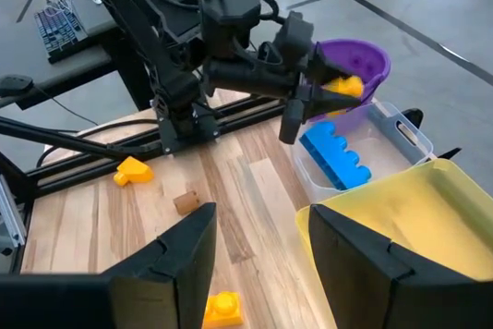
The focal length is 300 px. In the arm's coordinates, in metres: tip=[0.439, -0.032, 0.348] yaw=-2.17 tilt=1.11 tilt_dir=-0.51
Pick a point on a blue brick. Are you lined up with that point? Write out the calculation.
Blue brick: pixel (335, 157)
Spot straight below the gripper: below the picture
Offset right in the picture ≈ 0.107 m
Offset up in the picture ≈ 0.292 m
Picture right, in the arm's axes = (cos(yaw), sin(yaw)) = (cos(-2.17), sin(-2.17)) = (-0.564, -0.826)
Picture up, in the arm's axes = (-sin(yaw), cos(yaw)) = (0.826, -0.564)
Move = offset right × picture right + offset up × picture up = 0.107 × (-0.564, -0.826) + 0.292 × (0.826, -0.564) = (0.181, -0.253) m
Target = tip + move = (0.439, -0.032) + (0.181, -0.253) = (0.620, -0.285) m
Distance to move = √(0.181² + (-0.253)²) = 0.311 m
Lined up (within 0.02 m)? 0.311 ≥ 0.02, so no
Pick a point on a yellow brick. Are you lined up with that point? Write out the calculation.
Yellow brick: pixel (344, 86)
Spot straight below the gripper: below the picture
Offset right in the picture ≈ 0.112 m
Offset up in the picture ≈ 0.297 m
Picture right, in the arm's axes = (cos(yaw), sin(yaw)) = (cos(-2.17), sin(-2.17)) = (-0.564, -0.826)
Picture up, in the arm's axes = (-sin(yaw), cos(yaw)) = (0.826, -0.564)
Move = offset right × picture right + offset up × picture up = 0.112 × (-0.564, -0.826) + 0.297 × (0.826, -0.564) = (0.182, -0.260) m
Target = tip + move = (0.439, -0.032) + (0.182, -0.260) = (0.621, -0.292) m
Distance to move = √(0.182² + (-0.260)²) = 0.317 m
Lined up (within 0.02 m)? 0.317 ≥ 0.02, so no
